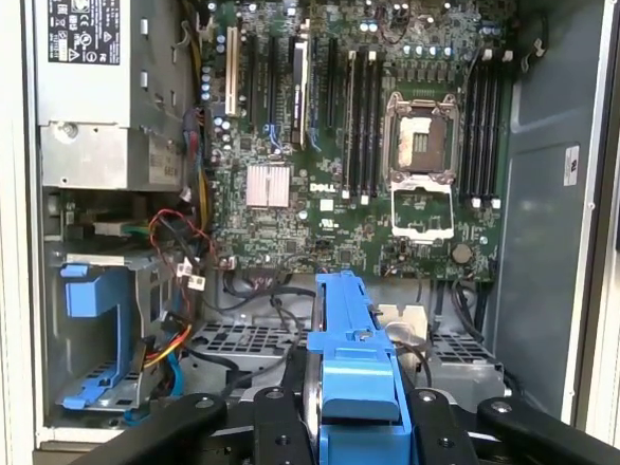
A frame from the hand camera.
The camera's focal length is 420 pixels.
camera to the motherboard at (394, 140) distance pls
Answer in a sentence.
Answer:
The motherboard at (394, 140) sits about 0.443 metres away.
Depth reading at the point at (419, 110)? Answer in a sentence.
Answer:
I'd say 0.442 metres.
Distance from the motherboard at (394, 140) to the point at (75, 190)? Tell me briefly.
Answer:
About 0.304 metres apart.
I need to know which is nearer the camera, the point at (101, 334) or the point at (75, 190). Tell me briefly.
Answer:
The point at (75, 190), by the look of it.
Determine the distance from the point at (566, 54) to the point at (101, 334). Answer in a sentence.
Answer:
It comes to 0.490 metres.
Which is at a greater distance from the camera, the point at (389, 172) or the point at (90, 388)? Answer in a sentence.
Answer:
It's the point at (389, 172).
